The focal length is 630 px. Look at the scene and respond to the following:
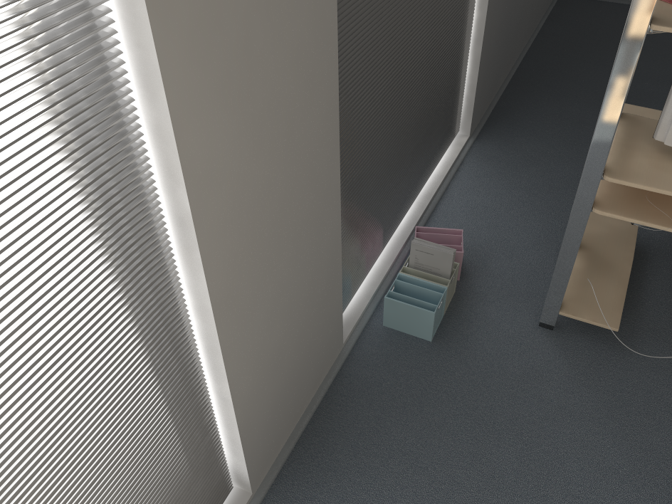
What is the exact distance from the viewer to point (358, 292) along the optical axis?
10.3 ft

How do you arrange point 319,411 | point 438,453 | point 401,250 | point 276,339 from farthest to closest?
point 401,250 > point 319,411 > point 438,453 > point 276,339

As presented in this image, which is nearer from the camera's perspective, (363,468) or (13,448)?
(13,448)

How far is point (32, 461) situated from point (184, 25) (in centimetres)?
95

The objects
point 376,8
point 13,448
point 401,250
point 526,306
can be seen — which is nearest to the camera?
point 13,448

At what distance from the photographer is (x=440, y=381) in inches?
110

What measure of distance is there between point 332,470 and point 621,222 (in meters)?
2.07

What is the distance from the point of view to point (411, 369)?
283 cm

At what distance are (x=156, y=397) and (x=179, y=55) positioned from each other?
0.89 m

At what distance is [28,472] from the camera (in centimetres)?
131

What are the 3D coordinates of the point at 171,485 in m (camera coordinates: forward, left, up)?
(1.90, 0.49, -0.70)

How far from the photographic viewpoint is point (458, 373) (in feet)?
9.23

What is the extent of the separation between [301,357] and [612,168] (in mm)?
1413

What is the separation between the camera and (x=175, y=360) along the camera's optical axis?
1721 mm

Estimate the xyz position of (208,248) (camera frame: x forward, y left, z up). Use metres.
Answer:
(1.59, 0.32, 0.01)

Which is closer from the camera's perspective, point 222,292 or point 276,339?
point 222,292

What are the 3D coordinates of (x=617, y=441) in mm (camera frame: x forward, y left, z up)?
(2536, -1144, -771)

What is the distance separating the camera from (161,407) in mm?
1707

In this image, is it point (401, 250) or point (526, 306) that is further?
point (401, 250)

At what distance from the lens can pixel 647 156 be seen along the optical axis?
2.49 m

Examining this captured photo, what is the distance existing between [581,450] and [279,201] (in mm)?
1619

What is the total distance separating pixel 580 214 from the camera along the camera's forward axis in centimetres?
255

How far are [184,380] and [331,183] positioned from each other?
85cm
